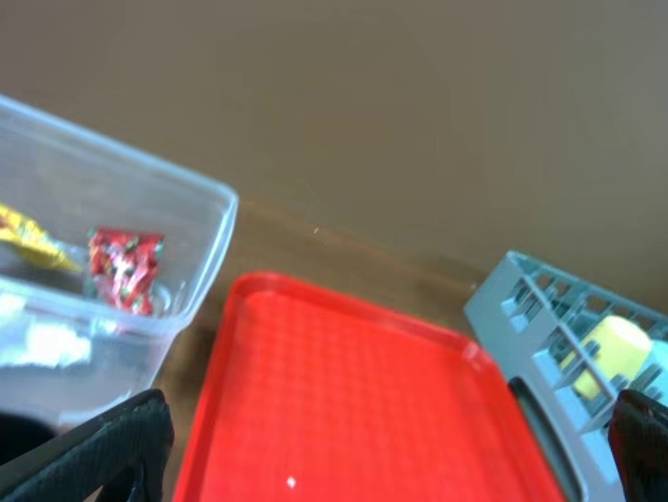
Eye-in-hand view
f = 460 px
(1) How far off is the yellow wrapper at <20, 231> from the hand's fingertips, in mm?
Solution: 329
(2) What lateral offset do the fingertips have to make up to be aligned with the red serving tray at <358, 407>, in mm? Positive means right.
Solution: -29
(3) How far should the hand move laterally to line up with the red wrapper at <125, 251>, in mm? Count right as positive.
Solution: -215
